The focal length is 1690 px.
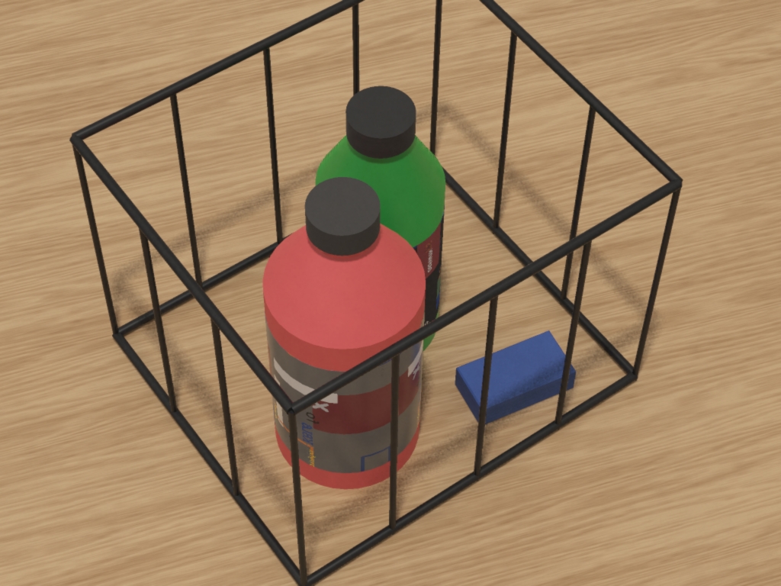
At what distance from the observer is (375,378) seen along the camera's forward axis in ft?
2.34

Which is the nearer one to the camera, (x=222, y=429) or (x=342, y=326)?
(x=342, y=326)

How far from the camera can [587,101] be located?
0.73 meters

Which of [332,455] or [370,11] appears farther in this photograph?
[370,11]

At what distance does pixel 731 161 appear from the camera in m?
0.91

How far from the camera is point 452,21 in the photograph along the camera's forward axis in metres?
0.96

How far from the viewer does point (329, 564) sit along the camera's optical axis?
757 mm

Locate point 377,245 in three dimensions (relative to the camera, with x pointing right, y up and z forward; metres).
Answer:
(-0.005, 0.019, 0.685)

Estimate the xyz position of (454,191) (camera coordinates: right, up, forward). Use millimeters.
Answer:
(34, 53, 891)

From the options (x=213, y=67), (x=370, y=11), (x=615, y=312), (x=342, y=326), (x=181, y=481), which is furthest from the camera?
(x=370, y=11)

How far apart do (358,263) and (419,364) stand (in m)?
0.08

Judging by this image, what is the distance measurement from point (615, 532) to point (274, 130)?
0.800 ft

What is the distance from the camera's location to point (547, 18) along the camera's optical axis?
967 millimetres

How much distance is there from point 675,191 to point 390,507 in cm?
18.8

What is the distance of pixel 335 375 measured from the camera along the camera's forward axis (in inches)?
27.88

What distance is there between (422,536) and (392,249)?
0.15m

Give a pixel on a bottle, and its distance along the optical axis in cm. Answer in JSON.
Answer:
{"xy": [338, 324], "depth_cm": 68.8}

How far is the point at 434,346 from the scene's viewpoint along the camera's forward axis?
0.83 meters
